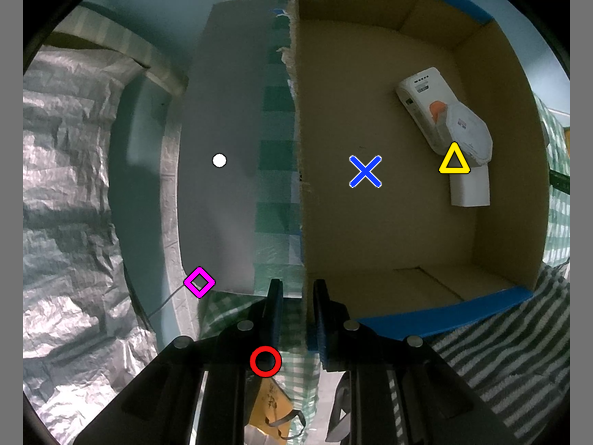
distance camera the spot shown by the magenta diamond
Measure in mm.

204 mm

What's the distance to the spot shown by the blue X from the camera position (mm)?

179 mm

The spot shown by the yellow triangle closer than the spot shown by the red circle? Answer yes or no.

no

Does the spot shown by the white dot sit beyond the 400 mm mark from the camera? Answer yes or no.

no

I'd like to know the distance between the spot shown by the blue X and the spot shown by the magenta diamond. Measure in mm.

200 mm

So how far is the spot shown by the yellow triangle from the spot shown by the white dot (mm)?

229 mm

